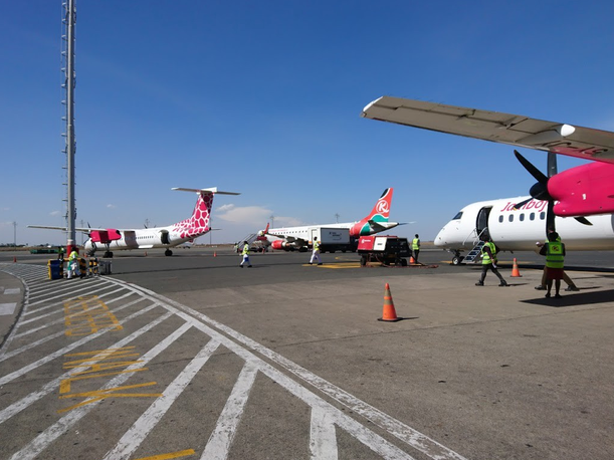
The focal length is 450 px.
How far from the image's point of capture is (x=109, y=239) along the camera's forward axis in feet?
180

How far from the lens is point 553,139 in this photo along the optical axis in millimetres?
10215

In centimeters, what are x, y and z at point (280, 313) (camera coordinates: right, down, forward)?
(-60, 192, 1024)

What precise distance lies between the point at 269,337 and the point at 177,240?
45365 mm

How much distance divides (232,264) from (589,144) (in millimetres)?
24471

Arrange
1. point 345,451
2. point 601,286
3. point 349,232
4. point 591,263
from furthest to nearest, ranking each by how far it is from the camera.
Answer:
1. point 349,232
2. point 591,263
3. point 601,286
4. point 345,451

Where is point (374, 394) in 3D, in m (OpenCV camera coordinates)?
(0.73, 1.78, 4.92)

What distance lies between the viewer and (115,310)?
1111 centimetres

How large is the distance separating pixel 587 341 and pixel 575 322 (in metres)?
1.67

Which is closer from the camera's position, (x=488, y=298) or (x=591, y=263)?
(x=488, y=298)

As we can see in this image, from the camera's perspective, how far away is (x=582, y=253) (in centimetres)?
3770

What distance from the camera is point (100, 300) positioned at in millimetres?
13048

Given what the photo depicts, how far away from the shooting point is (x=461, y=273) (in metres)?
20.1

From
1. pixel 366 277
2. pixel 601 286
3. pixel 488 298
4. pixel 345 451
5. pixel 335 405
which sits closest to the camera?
pixel 345 451

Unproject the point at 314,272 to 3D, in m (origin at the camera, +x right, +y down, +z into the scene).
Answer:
(0.33, 2.12, 22.17)

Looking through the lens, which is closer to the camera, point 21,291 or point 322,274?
point 21,291

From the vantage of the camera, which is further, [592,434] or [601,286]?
[601,286]

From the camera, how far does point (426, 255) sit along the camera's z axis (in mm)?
46501

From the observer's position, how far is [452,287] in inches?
576

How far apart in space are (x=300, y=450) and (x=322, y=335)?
4.27m

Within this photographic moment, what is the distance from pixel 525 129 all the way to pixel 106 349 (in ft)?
30.9

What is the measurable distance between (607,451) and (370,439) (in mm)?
1814

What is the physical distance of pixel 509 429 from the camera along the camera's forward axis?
399 centimetres
